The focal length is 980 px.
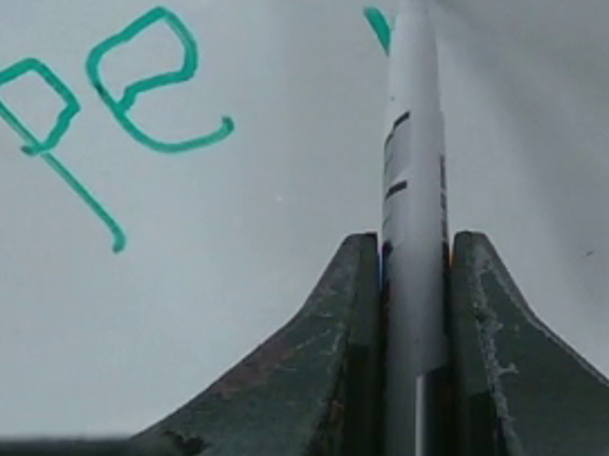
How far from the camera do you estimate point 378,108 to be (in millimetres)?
214

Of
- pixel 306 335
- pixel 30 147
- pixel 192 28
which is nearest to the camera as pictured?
pixel 306 335

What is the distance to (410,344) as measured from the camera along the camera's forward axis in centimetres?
11.1

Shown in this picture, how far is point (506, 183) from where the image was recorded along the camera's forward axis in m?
0.22

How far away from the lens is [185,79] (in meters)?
0.21

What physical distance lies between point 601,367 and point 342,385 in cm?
19.6

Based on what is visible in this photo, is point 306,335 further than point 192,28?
No

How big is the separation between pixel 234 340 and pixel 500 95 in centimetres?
10.9

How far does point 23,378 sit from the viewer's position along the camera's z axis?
297 millimetres

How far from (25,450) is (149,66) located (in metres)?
0.18

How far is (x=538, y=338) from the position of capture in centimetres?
9.8

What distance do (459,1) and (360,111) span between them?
36 mm

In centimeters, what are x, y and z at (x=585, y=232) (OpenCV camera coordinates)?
(6.8, 0.1, 23.0)

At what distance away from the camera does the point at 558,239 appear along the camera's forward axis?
233mm

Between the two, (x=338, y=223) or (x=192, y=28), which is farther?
(x=338, y=223)

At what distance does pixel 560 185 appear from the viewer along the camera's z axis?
0.726 feet

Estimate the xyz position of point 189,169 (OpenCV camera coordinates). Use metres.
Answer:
(-0.026, -0.014, 0.233)

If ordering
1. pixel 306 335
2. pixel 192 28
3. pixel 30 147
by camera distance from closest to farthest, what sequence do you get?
pixel 306 335, pixel 192 28, pixel 30 147

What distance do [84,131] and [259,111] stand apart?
0.04 metres

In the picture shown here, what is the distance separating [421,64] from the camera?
0.16m

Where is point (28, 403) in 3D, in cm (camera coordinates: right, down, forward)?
(-7.9, 5.0, 30.6)

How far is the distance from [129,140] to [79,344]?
7.7cm

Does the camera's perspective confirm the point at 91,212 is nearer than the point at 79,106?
No
